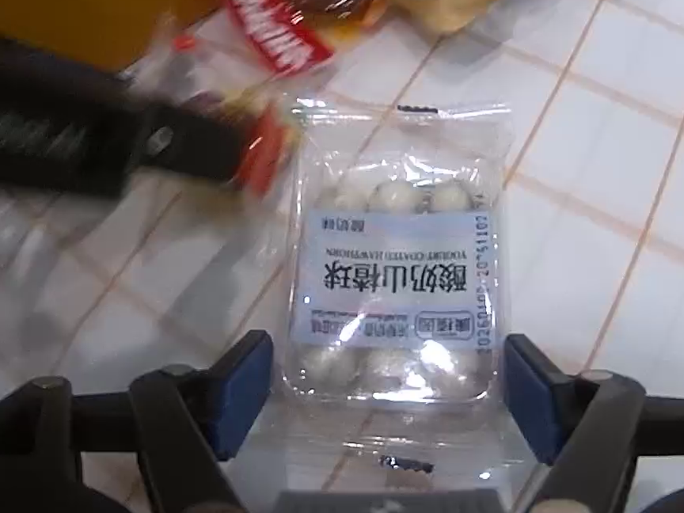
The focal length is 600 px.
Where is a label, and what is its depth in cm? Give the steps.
Pixel: (378, 280)
Edge pixels: (297, 279), (496, 280)
Size in the image = √((496 − 297)² + (280 − 279)²) = 199 px
Real size ≈ 5.7 cm
Depth = focal length × real size / size in the image = 600 × 5.7 / 199 = 17.2 cm
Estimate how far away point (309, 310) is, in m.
0.164
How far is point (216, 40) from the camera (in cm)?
22.5
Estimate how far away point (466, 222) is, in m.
0.173
